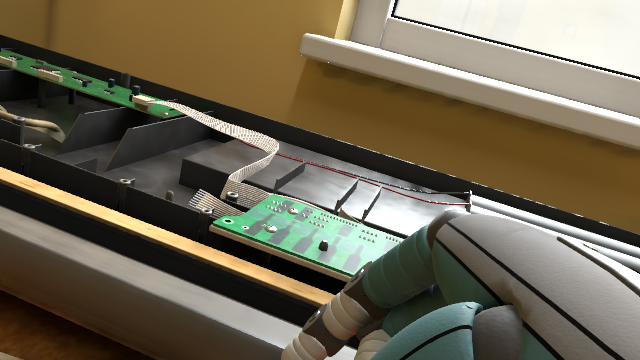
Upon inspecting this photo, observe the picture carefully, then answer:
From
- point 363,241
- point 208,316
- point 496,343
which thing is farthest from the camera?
point 363,241

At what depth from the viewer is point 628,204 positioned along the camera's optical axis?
24.85 inches

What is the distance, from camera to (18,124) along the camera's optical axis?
34.7 centimetres

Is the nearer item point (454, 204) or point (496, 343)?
point (496, 343)

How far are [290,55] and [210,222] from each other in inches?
18.66

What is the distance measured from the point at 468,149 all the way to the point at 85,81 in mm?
482

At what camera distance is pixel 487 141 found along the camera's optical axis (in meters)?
0.661

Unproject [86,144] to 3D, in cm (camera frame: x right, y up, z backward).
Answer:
(-21.3, 3.2, -44.2)

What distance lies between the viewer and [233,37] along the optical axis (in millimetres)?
725

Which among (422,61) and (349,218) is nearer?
(349,218)

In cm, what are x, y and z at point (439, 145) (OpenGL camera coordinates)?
(16.8, 4.8, -68.0)

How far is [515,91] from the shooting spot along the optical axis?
0.582m

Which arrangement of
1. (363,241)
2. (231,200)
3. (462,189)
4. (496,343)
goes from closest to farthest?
(496,343), (363,241), (231,200), (462,189)

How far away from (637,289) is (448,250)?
38mm

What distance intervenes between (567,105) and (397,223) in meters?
0.317

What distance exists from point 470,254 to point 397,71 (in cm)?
54.6

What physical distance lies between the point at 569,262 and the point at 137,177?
38.5 centimetres

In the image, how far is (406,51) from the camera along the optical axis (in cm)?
74.3

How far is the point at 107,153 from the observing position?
1.457 ft

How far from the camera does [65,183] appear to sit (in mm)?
305

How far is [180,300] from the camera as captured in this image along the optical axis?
0.673 feet

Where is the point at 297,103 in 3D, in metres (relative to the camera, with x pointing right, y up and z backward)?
(-0.034, 0.114, -0.722)
